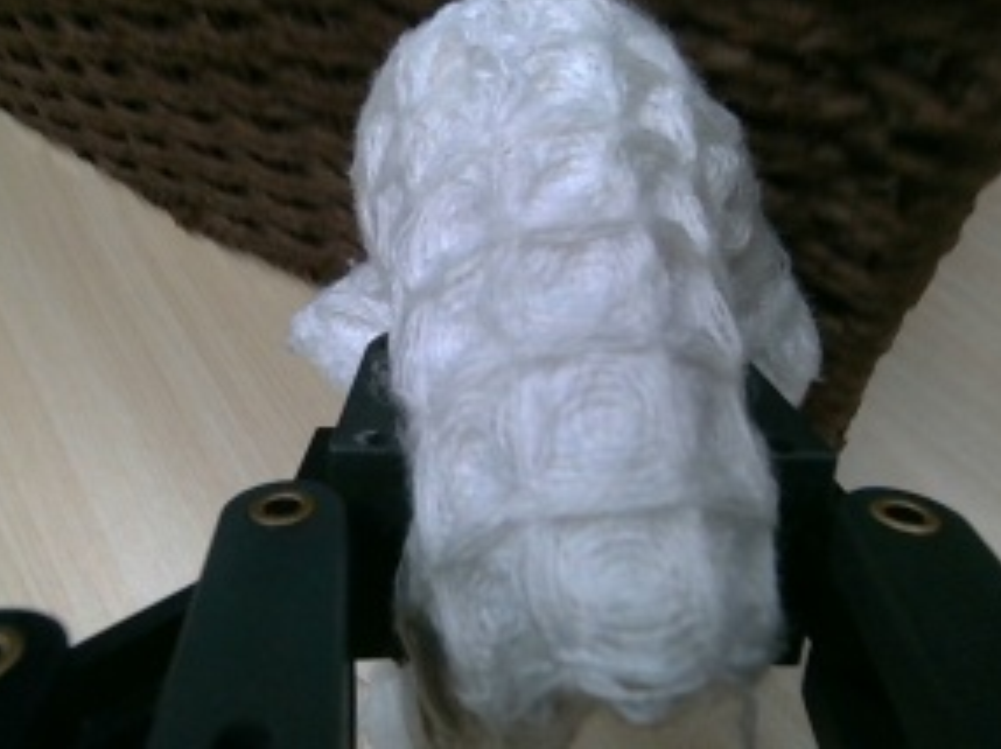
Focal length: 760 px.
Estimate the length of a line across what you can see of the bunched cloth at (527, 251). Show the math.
Real span ≈ 6.9 cm
Opposite edges: (445, 5), (678, 705)
Apparent span = √((678 − 445)² + (705 − 5)²) = 738 px
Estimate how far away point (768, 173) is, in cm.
9.7
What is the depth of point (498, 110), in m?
0.074
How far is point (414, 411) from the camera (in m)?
0.072
